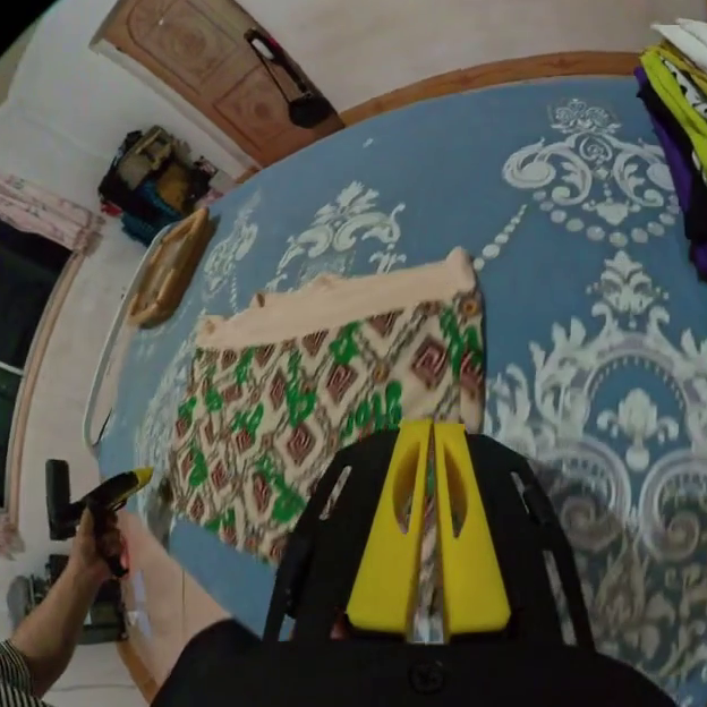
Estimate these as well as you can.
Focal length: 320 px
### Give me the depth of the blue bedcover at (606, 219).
33.8 cm

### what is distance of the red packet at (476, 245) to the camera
Can't see any red packet

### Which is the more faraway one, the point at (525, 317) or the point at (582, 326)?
The point at (525, 317)

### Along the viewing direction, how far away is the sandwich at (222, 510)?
Not in this picture

